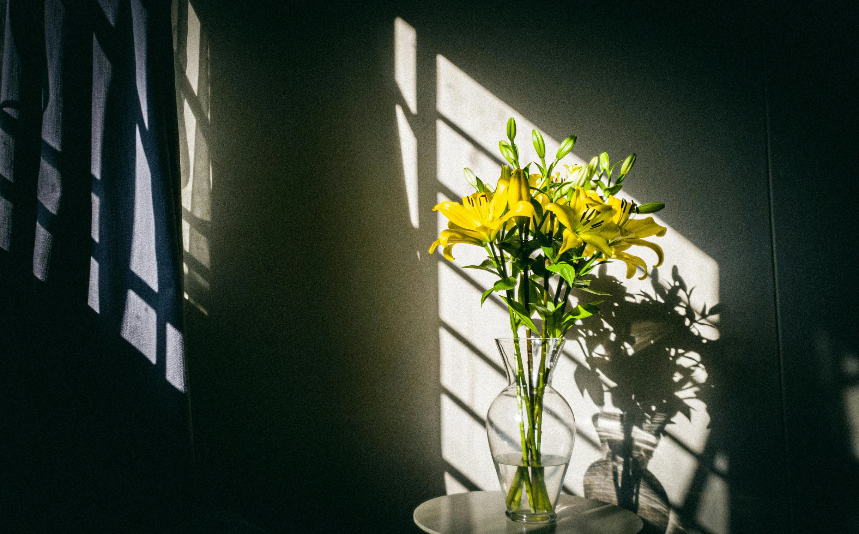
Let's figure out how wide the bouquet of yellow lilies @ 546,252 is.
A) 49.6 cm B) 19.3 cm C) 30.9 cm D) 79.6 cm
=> C
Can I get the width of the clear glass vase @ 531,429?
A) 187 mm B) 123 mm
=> B
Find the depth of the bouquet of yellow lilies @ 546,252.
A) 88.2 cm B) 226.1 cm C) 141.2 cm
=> A
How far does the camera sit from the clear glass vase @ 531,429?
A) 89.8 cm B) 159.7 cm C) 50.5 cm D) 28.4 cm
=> A
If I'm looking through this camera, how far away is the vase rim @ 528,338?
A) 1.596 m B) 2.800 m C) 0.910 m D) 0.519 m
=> C
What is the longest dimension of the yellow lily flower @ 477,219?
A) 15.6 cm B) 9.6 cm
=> A
